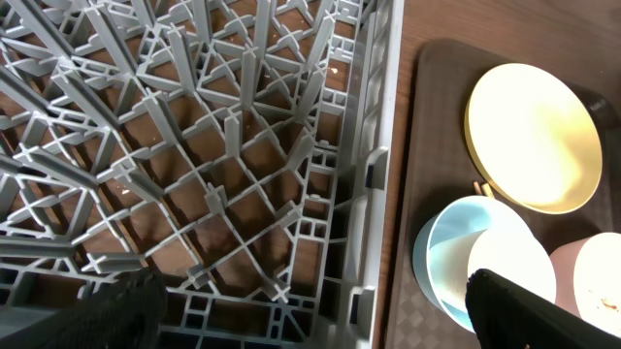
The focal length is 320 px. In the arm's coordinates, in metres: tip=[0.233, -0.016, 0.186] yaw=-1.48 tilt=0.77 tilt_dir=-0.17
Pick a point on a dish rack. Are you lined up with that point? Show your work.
Dish rack: at (195, 156)
Going straight down, the gripper lands at: (258, 272)
Gap right in the picture ≈ -0.062 m
Gap up in the picture ≈ 0.100 m
Picture right, in the arm's axes = (cos(yaw), sin(yaw)) = (cos(-1.48), sin(-1.48)) = (0.091, -0.996)
Picture up, in the arm's axes = (-sin(yaw), cos(yaw)) = (0.996, 0.091)
Move = gap right × picture right + gap up × picture up = -0.062 × (0.091, -0.996) + 0.100 × (0.996, 0.091) = (0.094, 0.071) m
New position = tip + move = (0.233, -0.016) + (0.094, 0.071) = (0.327, 0.055) m
Length of the move = √(0.094² + 0.071²) = 0.118 m
Lined up (within 0.02 m)? 0.118 ≥ 0.02, so no
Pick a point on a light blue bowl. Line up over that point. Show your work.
Light blue bowl: at (475, 212)
Going straight down, the gripper lands at: (258, 272)
Gap right in the picture ≈ 0.203 m
Gap up in the picture ≈ 0.056 m
Picture right, in the arm's axes = (cos(yaw), sin(yaw)) = (cos(-1.48), sin(-1.48)) = (0.091, -0.996)
Picture up, in the arm's axes = (-sin(yaw), cos(yaw)) = (0.996, 0.091)
Move = gap right × picture right + gap up × picture up = 0.203 × (0.091, -0.996) + 0.056 × (0.996, 0.091) = (0.074, -0.197) m
New position = tip + move = (0.233, -0.016) + (0.074, -0.197) = (0.307, -0.213) m
Length of the move = √(0.074² + (-0.197)²) = 0.210 m
Already lined up (within 0.02 m)? 0.210 ≥ 0.02, so no
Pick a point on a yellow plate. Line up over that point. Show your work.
Yellow plate: at (531, 132)
Going straight down, the gripper lands at: (258, 272)
Gap right in the picture ≈ 0.321 m
Gap up in the picture ≈ 0.165 m
Picture right, in the arm's axes = (cos(yaw), sin(yaw)) = (cos(-1.48), sin(-1.48)) = (0.091, -0.996)
Picture up, in the arm's axes = (-sin(yaw), cos(yaw)) = (0.996, 0.091)
Move = gap right × picture right + gap up × picture up = 0.321 × (0.091, -0.996) + 0.165 × (0.996, 0.091) = (0.194, -0.305) m
New position = tip + move = (0.233, -0.016) + (0.194, -0.305) = (0.427, -0.321) m
Length of the move = √(0.194² + (-0.305)²) = 0.361 m
Already lined up (within 0.02 m)? 0.361 ≥ 0.02, so no
